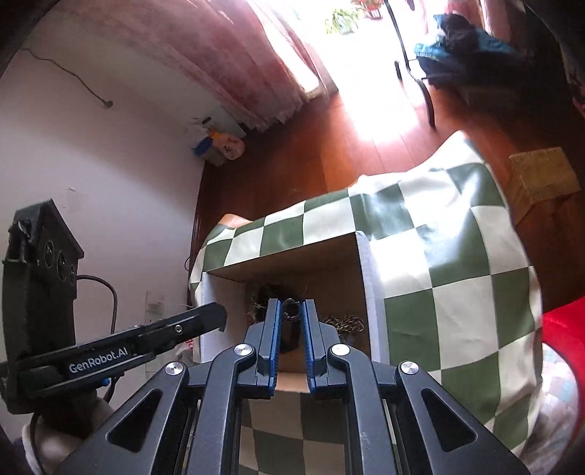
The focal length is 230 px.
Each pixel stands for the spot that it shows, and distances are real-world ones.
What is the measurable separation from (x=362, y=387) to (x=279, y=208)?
935mm

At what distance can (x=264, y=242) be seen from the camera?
35.6 cm

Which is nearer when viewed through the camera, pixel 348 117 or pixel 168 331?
pixel 168 331

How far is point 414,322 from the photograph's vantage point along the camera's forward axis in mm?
182

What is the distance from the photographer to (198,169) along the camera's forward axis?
1.26 metres

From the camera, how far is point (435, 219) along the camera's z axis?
21.8cm

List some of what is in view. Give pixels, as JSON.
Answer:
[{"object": "small wooden block", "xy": [541, 179]}, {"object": "gold chain", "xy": [344, 323]}]

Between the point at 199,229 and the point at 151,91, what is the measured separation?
2.992 feet

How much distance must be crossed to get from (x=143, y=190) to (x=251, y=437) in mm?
1087

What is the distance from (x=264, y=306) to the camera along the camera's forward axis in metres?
0.25

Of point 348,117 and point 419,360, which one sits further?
point 348,117

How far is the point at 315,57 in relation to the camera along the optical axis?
774 millimetres

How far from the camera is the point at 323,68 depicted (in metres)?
0.85

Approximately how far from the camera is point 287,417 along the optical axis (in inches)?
8.26

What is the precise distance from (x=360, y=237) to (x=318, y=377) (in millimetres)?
114

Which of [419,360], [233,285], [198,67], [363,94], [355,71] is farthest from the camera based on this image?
[355,71]

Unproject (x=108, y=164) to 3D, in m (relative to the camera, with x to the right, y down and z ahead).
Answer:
(-0.835, -0.384, 0.726)

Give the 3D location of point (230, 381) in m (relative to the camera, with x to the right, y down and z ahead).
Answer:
(-0.020, 0.044, 0.063)
